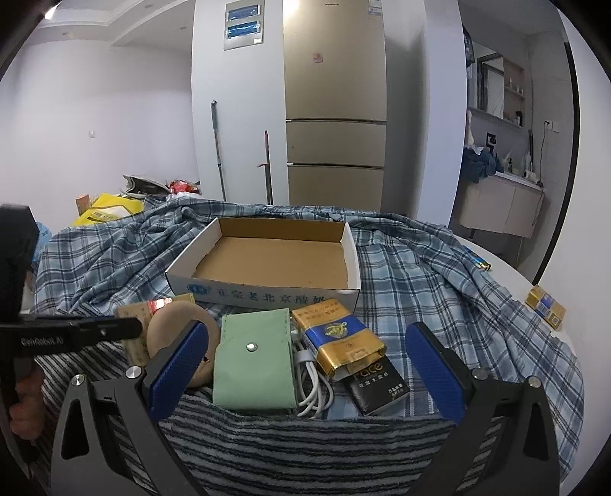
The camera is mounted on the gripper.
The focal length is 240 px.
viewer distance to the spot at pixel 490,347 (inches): 7.7
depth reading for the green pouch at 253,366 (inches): 7.0
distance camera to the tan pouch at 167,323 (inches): 6.7
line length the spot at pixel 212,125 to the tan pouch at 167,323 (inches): 74.7
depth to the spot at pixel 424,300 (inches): 11.2
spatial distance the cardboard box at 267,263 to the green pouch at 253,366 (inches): 7.9
